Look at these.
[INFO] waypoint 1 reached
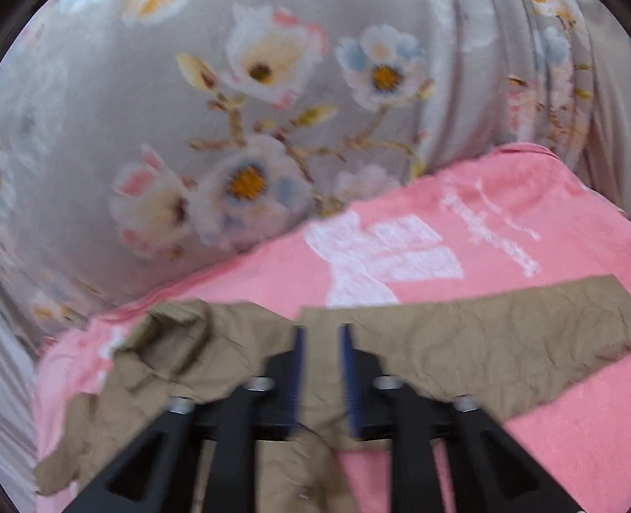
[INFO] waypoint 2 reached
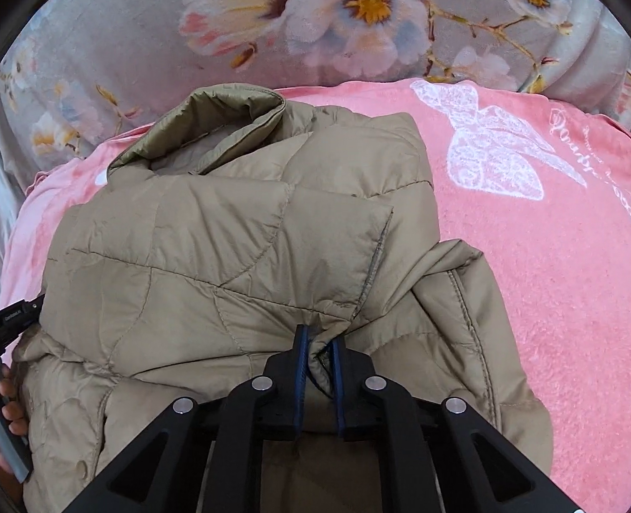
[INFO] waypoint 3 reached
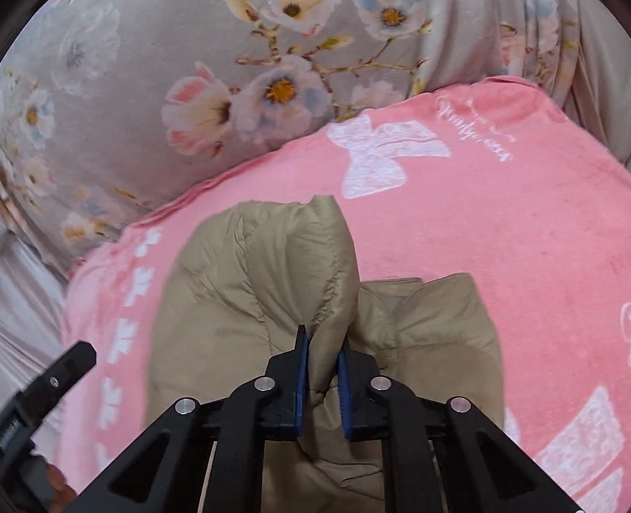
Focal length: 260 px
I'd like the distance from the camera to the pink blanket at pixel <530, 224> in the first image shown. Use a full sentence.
Seen from the camera, the pink blanket at pixel <530, 224> in the first image shown lies at a depth of 31.7 centimeters.
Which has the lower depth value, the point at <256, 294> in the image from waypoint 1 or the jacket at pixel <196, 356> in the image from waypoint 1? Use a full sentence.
Weighing the point at <256, 294> in the image from waypoint 1 against the jacket at pixel <196, 356> in the image from waypoint 1 for camera distance, the nearer is the jacket at pixel <196, 356> in the image from waypoint 1.
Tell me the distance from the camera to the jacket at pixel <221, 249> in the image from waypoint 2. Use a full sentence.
The distance between the camera and the jacket at pixel <221, 249> in the image from waypoint 2 comes out to 12.6 centimeters.
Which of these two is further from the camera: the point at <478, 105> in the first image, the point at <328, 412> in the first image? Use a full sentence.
Given the point at <478, 105> in the first image and the point at <328, 412> in the first image, the farther one from the lens is the point at <478, 105> in the first image.
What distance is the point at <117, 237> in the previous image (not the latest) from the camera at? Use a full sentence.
Looking through the camera, the point at <117, 237> in the previous image (not the latest) is about 13.5 centimeters away.
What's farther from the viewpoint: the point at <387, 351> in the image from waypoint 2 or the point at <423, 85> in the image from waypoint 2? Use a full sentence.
Seen from the camera, of the point at <387, 351> in the image from waypoint 2 and the point at <423, 85> in the image from waypoint 2 the further one is the point at <423, 85> in the image from waypoint 2.
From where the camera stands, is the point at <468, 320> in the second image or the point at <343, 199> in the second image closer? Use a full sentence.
Of the point at <468, 320> in the second image and the point at <343, 199> in the second image, nearest the camera position is the point at <468, 320> in the second image.
